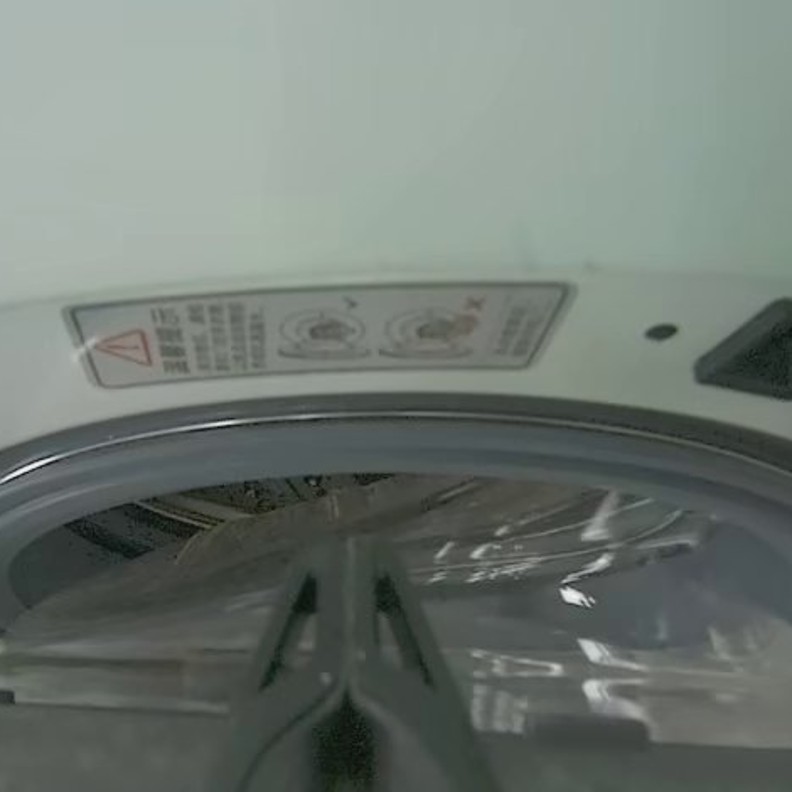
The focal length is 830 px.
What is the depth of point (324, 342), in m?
0.158
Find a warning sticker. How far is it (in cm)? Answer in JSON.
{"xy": [379, 324], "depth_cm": 15.0}
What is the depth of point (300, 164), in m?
0.094
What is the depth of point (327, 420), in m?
0.184
